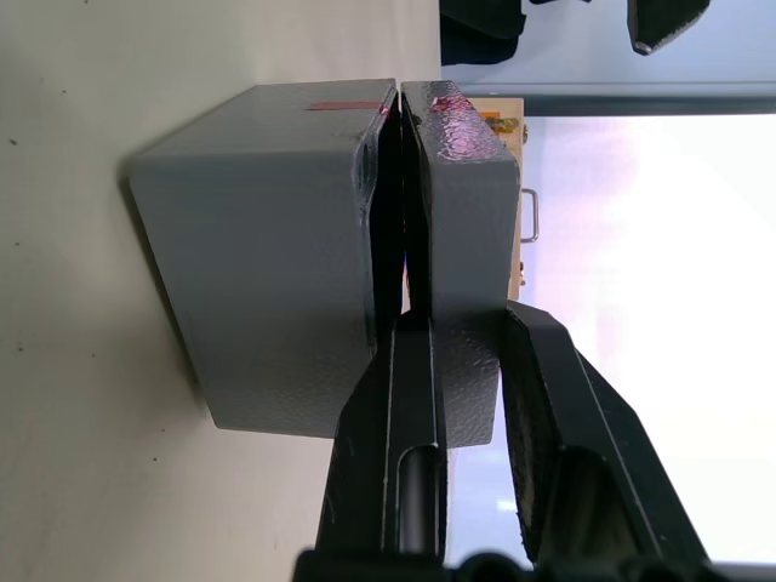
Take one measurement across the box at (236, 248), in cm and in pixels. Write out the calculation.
Actual span: about 4.1 cm
Opposite edges: (147, 241), (371, 260)
Apparent span = sqrt((371 - 147)^2 + (260 - 241)^2) = 225 px
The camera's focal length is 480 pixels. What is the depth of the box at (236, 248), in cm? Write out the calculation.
Distance = focal length * actual span / apparent span = 480 * 4.1 / 225 = 8.7 cm
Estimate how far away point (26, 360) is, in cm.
6.8
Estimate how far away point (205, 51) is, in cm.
11.2
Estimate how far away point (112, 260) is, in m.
0.084
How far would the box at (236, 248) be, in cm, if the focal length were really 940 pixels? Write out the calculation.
Distance = focal length * actual span / apparent span = 940 * 4.1 / 225 = 17.1 cm
